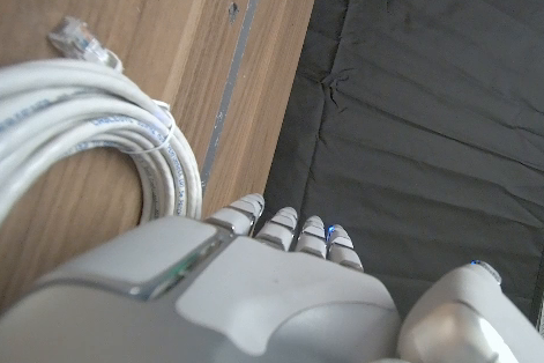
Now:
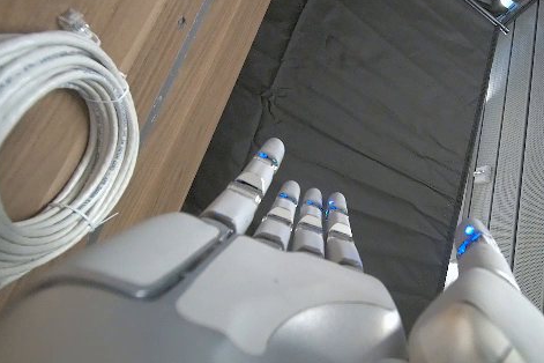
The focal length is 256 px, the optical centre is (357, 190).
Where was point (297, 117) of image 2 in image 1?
[361, 101]
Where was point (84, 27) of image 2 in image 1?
[92, 44]
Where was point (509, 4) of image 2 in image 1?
out of view
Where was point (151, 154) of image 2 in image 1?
[220, 181]
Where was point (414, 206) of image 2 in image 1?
[503, 189]
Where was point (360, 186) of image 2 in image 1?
[437, 172]
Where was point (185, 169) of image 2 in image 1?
[255, 182]
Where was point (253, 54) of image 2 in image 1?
[309, 37]
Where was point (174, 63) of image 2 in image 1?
[231, 67]
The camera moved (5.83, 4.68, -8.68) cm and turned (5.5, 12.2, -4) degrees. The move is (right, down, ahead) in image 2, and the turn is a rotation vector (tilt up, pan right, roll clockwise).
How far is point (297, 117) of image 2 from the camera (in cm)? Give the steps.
Match in image 1: (361, 101)
Lens distortion: small, but non-square pixels can throw off triangulation
Depth ≈ 74.0 cm
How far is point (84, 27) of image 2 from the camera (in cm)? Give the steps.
Match in image 1: (92, 44)
Lens distortion: small, but non-square pixels can throw off triangulation
Depth ≈ 17.1 cm
